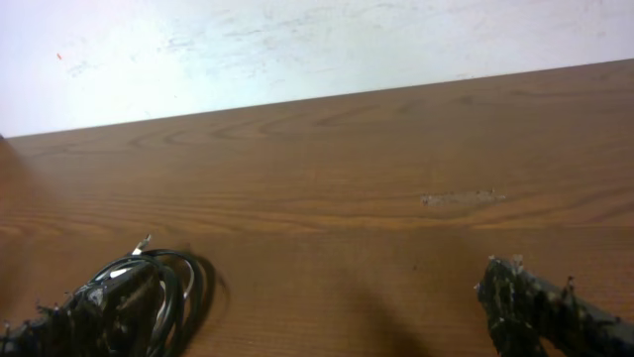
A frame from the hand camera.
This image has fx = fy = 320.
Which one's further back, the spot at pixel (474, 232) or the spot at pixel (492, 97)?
The spot at pixel (492, 97).
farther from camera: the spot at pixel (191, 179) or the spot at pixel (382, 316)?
The spot at pixel (191, 179).
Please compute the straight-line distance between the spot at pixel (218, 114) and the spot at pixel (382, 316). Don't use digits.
Fifty-four centimetres.
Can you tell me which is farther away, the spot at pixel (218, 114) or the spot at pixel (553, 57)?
The spot at pixel (218, 114).
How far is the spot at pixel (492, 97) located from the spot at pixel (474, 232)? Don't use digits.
Twenty-eight centimetres.
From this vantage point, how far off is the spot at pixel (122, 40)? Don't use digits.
Sixty-three centimetres.
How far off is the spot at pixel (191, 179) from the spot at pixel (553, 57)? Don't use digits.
Sixty centimetres.
